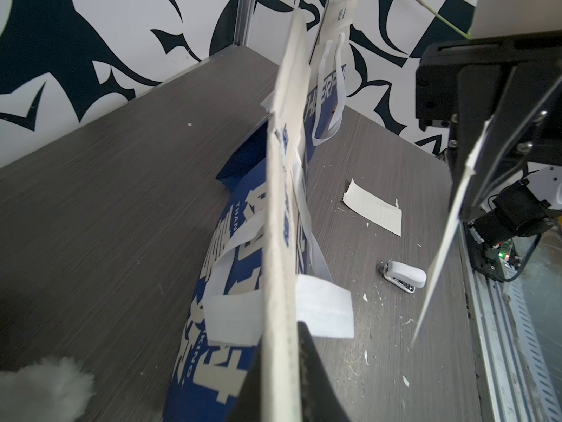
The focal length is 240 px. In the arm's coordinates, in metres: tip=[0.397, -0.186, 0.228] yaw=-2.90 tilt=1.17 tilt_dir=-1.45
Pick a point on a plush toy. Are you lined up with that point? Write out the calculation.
Plush toy: at (44, 393)
Where the gripper would land if it went straight down: (229, 381)
Gap right in the picture ~ -0.145 m
Gap up in the picture ~ -0.012 m
Picture right, in the arm's axes = (cos(yaw), sin(yaw)) = (cos(-2.90), sin(-2.90)) = (-0.971, -0.239)
Picture up, in the arm's axes = (-sin(yaw), cos(yaw)) = (0.239, -0.971)
Move = gap right * picture right + gap up * picture up = -0.145 * (-0.971, -0.239) + (-0.012) * (0.239, -0.971) = (0.138, 0.046) m
Goal = tip + move = (0.397, -0.186) + (0.138, 0.046) = (0.535, -0.140) m
Distance to move = sqrt(0.138**2 + 0.046**2) = 0.145 m
Lined up (within 0.02 m)? 0.145 >= 0.02, so no
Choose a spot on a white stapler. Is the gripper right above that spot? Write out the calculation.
White stapler: at (405, 276)
Where the gripper would land if it went straight down: (229, 381)
Gap right in the picture ~ 0.256 m
Gap up in the picture ~ 0.129 m
Picture right, in the arm's axes = (cos(yaw), sin(yaw)) = (cos(-2.90), sin(-2.90)) = (-0.971, -0.239)
Picture up, in the arm's axes = (-sin(yaw), cos(yaw)) = (0.239, -0.971)
Move = gap right * picture right + gap up * picture up = 0.256 * (-0.971, -0.239) + 0.129 * (0.239, -0.971) = (-0.218, -0.186) m
Goal = tip + move = (0.397, -0.186) + (-0.218, -0.186) = (0.179, -0.372) m
Distance to move = sqrt((-0.218)**2 + (-0.186)**2) = 0.287 m
Lined up (within 0.02 m)? 0.287 >= 0.02, so no
